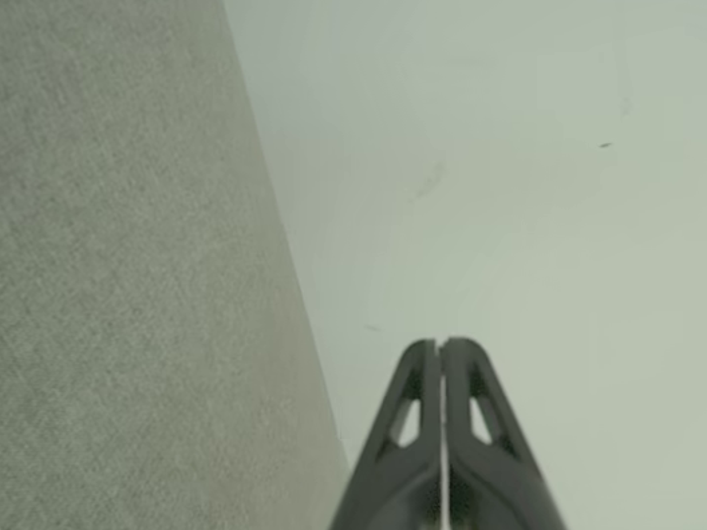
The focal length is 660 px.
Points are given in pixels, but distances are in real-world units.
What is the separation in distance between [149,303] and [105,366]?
3.2cm

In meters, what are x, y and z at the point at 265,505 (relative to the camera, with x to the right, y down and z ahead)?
(-0.040, 0.110, 0.310)

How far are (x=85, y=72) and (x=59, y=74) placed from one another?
0.01 meters

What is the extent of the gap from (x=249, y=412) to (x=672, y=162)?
0.38 meters

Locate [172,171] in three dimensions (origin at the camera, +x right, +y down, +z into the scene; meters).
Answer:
(-0.071, -0.037, 0.268)

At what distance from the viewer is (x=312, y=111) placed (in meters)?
0.55

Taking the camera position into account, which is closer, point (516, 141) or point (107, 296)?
point (107, 296)

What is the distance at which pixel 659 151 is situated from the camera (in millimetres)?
496

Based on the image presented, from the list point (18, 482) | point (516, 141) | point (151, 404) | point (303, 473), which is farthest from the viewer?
point (516, 141)

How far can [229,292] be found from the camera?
0.30 m

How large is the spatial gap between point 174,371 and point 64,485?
0.205 feet

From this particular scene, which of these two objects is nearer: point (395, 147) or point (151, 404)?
point (151, 404)

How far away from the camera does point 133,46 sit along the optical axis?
9.88 inches

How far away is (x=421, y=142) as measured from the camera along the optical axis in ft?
1.79

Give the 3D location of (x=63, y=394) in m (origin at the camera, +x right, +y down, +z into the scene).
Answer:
(-0.082, 0.037, 0.197)

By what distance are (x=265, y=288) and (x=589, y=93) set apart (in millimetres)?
306

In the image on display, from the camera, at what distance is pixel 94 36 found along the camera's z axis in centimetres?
22.9

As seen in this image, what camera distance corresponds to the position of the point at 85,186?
0.22 m

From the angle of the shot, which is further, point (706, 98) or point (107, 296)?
point (706, 98)

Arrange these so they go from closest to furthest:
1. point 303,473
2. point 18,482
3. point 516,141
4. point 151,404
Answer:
point 18,482 < point 151,404 < point 303,473 < point 516,141

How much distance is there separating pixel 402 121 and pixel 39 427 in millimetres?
408

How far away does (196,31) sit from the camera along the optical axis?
0.30m

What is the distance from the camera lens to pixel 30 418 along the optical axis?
0.18 m
